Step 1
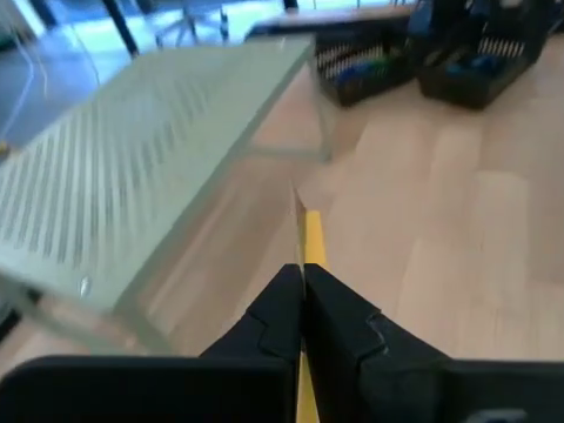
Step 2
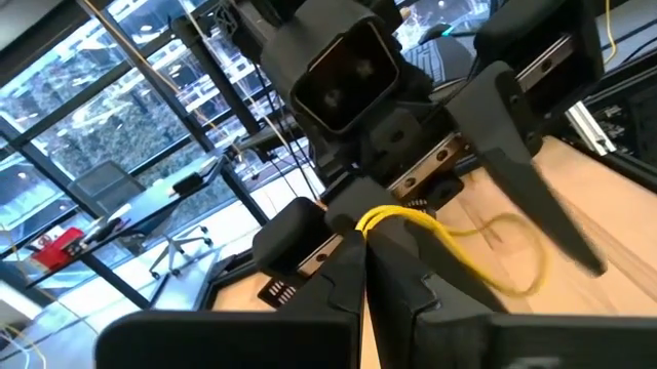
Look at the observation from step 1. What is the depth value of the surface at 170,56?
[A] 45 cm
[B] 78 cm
[A] 45 cm
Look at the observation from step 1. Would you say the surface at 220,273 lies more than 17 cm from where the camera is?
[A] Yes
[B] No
[A] Yes
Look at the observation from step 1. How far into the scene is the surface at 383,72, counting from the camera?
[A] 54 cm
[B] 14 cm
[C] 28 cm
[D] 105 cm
[A] 54 cm
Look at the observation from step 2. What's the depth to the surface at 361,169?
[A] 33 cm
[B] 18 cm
[B] 18 cm
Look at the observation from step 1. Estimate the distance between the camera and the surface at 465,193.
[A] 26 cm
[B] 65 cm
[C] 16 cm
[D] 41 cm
[D] 41 cm
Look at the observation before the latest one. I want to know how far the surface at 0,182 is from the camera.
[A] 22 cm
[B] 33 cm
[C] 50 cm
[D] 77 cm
[B] 33 cm
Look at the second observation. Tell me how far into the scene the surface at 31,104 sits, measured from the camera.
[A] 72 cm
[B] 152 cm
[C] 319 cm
[C] 319 cm
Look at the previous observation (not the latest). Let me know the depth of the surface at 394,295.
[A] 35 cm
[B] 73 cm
[A] 35 cm
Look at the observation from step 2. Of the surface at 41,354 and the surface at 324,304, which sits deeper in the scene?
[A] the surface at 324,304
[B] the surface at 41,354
[B] the surface at 41,354
